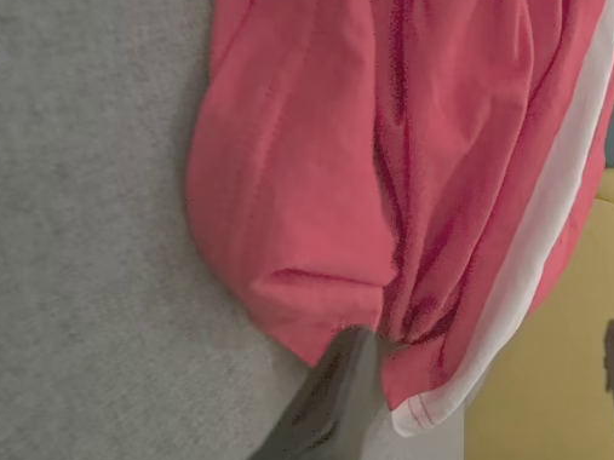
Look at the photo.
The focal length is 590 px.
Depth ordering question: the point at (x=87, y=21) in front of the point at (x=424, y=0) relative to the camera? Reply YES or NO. YES
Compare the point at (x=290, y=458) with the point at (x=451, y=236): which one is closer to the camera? the point at (x=290, y=458)
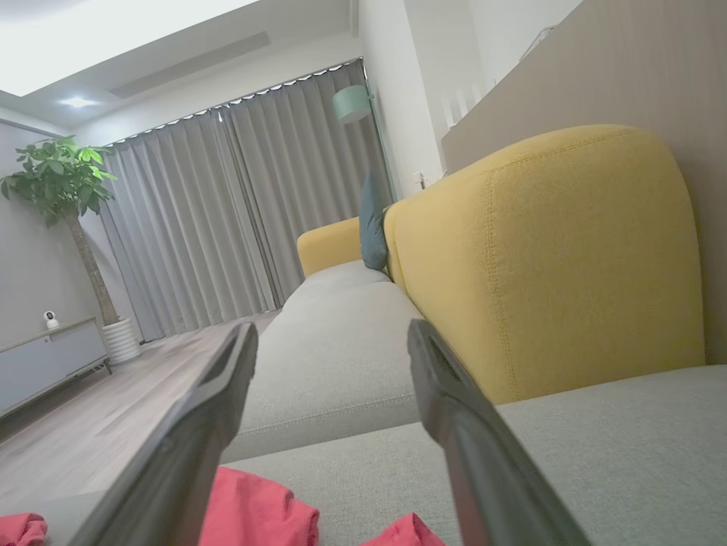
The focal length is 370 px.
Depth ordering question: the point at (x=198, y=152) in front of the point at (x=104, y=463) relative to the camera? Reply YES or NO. NO
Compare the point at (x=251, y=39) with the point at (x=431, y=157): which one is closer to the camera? the point at (x=431, y=157)
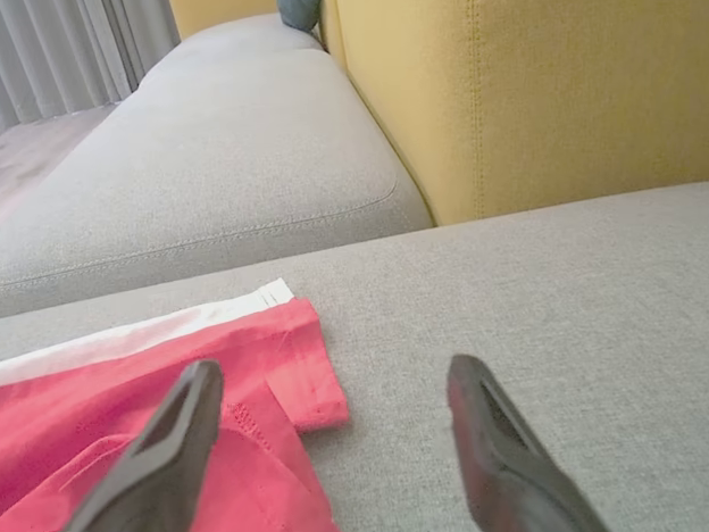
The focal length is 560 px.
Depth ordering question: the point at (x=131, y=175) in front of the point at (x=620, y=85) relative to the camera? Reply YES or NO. NO
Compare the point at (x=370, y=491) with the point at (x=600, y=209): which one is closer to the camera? the point at (x=370, y=491)
